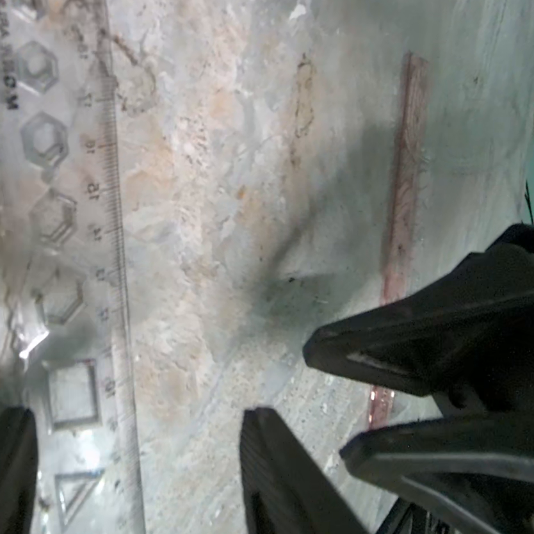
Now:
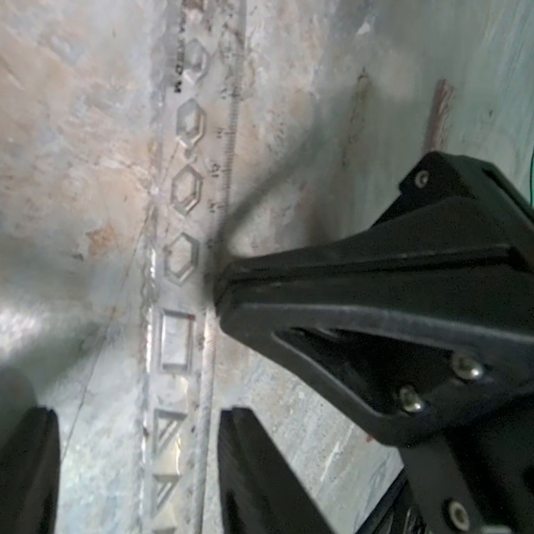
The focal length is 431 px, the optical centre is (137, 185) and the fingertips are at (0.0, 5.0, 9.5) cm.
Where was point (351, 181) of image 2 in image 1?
[306, 179]
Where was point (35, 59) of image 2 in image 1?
out of view
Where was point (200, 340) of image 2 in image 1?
[109, 385]
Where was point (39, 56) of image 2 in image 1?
out of view
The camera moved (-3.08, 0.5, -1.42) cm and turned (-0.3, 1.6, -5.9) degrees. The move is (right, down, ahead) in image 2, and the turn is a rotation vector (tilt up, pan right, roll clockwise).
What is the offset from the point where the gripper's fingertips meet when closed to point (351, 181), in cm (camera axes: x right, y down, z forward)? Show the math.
In image 1: (306, 179)
Lens distortion: small
Corrected for the turn = (306, 179) rotated by (0.3, -1.6, 5.9) degrees = (292, 193)
Disparity in x = 292 - 351 = -59 px
Pixels from centre = 292 - 137 = 155 px
Depth = (focal length * move right - pixels from centre * move ahead) / disparity = (431 * (-3.08) - 155 * (-1.42)) / (-59) = (-1327.48 - (-220.1)) / (-59) = -1107.38 / (-59) = 18.8 cm
Right of the camera = (x - centre x) * depth / focal length = (351 - 137) * 18.8 / 431 = 9.3 cm
Down from the camera = (y - centre y) * depth / focal length = (181 - 185) * 18.8 / 431 = -0.2 cm
Offset = (right, down, depth) - fingertips = (9.3, -0.2, 18.8) - (0.0, 5.0, 9.5) = (9.3, -5.2, 9.3) cm
Between the fingers? no
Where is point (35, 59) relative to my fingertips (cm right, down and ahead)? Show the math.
In image 1: out of view, so can't triangulate
Depth by eye ~ 8.3 cm
Right of the camera = (x - centre x) * depth / focal length = (35 - 137) * 8.3 / 431 = -2.0 cm
Down from the camera = (y - centre y) * depth / focal length = (59 - 185) * 8.3 / 431 = -2.4 cm
Offset = (right, down, depth) - fingertips = (-2.0, -2.4, 8.3) - (0.0, 5.0, 9.5) = (-2.0, -7.4, -1.2) cm
Between the fingers? no
